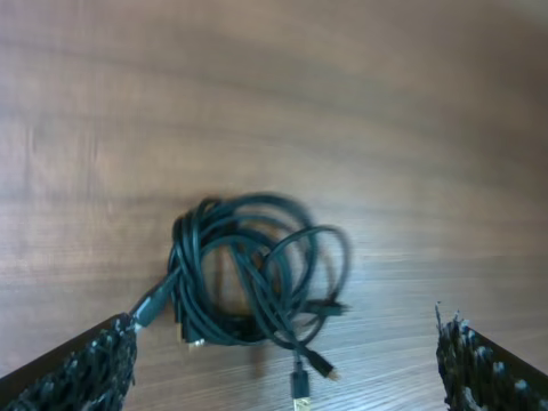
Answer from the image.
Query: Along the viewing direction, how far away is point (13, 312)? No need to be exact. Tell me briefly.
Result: I'd estimate 9 inches.
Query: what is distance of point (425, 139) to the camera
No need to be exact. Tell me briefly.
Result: Estimated at 17 inches.
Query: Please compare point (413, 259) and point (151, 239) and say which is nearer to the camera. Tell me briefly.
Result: Point (151, 239), by the look of it.
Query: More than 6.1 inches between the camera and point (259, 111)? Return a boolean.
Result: true
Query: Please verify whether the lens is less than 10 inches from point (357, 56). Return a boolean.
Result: false
